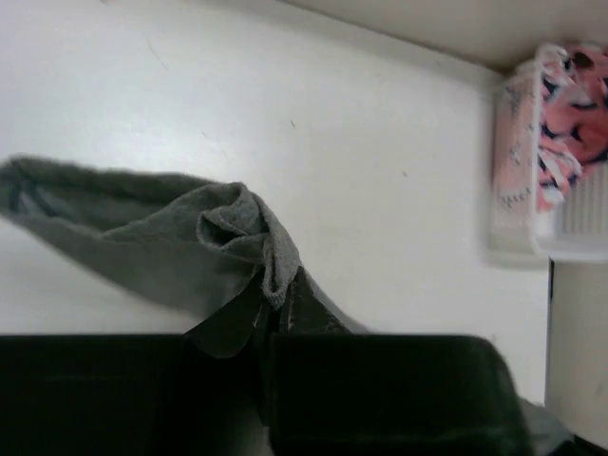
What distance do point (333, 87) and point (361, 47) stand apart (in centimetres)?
8.5

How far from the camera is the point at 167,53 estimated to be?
1.484 ft

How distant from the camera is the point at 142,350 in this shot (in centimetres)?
3.3

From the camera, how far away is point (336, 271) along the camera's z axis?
21.69 inches

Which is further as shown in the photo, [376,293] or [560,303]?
[560,303]

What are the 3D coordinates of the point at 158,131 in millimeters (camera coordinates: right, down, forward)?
(-168, -121, 449)

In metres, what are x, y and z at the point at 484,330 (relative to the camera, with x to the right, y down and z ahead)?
(0.346, 0.181, 0.680)

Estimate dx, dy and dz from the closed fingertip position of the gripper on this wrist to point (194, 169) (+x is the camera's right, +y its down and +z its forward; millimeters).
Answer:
(-123, -94, 318)

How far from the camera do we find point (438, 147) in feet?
2.07

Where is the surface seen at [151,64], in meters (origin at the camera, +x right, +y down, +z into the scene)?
(-0.175, -0.201, 0.445)

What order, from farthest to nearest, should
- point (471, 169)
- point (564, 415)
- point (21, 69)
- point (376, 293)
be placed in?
point (564, 415) → point (471, 169) → point (376, 293) → point (21, 69)

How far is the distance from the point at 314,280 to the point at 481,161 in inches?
15.46

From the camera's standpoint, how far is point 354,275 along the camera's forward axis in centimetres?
56.4

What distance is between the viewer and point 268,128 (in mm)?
506

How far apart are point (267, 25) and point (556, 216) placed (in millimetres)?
676

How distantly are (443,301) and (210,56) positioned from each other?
52.4 cm

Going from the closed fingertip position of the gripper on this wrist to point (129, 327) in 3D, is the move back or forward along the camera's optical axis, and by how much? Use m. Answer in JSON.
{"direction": "forward", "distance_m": 0.288}

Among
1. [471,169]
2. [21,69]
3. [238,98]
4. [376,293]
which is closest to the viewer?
[21,69]

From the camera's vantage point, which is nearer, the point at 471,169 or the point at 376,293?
the point at 376,293

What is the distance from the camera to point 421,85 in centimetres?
61.5

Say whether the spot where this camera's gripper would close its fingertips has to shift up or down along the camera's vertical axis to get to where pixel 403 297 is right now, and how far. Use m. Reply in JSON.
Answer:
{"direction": "down", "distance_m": 0.090}

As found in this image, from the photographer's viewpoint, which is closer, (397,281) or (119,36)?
(119,36)

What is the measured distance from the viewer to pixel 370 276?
0.57m

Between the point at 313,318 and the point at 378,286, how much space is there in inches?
20.12

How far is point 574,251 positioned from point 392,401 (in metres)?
0.79

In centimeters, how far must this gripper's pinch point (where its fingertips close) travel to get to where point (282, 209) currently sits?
37.0

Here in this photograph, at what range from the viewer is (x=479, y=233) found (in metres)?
0.67
